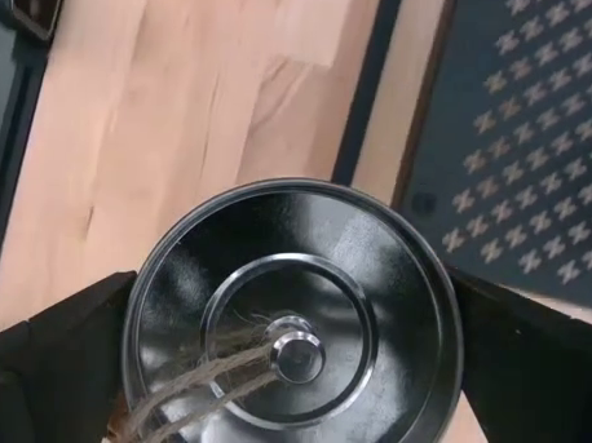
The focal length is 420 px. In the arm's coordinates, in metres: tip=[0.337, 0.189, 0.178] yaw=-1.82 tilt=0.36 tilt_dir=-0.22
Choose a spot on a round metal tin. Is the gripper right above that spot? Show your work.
Round metal tin: at (288, 306)
Where the gripper would land: (285, 285)
Offset right in the image ≈ 0.000 m
Offset up in the image ≈ -0.003 m
Image right, in the arm's axes = (cos(yaw), sin(yaw)) = (cos(-1.82), sin(-1.82)) = (-0.247, -0.969)
Image up, in the arm's axes = (-sin(yaw), cos(yaw)) = (0.969, -0.247)
Move = offset right · image right + offset up · image up = 0.000 · (-0.247, -0.969) + (-0.003) · (0.969, -0.247) = (-0.003, 0.001) m
Target = tip + move = (0.337, 0.189) + (-0.003, 0.001) = (0.334, 0.190) m
Length of the move = √((-0.003)² + 0.001²) = 0.003 m
Lined up (within 0.02 m)? 0.003 < 0.02, so yes
